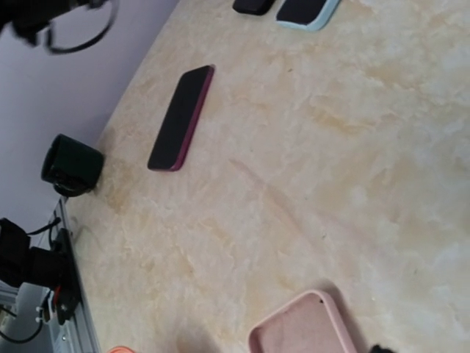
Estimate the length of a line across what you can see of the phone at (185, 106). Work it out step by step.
Actual size ≈ 14.6 cm
Edge pixels: (162, 170), (200, 67)
Size in the image = √((200 − 162)² + (170 − 67)²) = 110 px
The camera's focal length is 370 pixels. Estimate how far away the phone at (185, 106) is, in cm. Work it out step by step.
Distance from the camera = focal length × actual size / size in the image = 370 × 14.6 / 110 = 49.1 cm
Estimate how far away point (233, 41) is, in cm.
46.5
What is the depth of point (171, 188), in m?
0.45
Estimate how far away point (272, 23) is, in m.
0.41
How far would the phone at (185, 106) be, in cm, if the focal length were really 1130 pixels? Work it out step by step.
Distance from the camera = focal length × actual size / size in the image = 1130 × 14.6 / 110 = 150.0 cm
